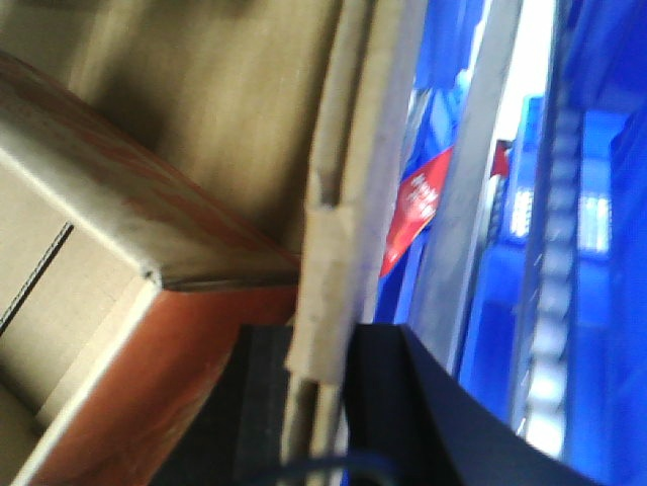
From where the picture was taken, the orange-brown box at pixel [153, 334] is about 13.2 cm away.
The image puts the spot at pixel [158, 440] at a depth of 19.0 cm.
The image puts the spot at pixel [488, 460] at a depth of 6.7 cm.
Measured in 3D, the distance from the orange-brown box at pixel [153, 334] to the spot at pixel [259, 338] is 5.1 cm.
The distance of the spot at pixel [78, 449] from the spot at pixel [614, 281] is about 38.4 cm.
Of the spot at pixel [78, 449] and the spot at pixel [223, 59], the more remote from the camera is the spot at pixel [223, 59].
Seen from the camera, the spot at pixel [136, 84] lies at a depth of 29.1 cm.
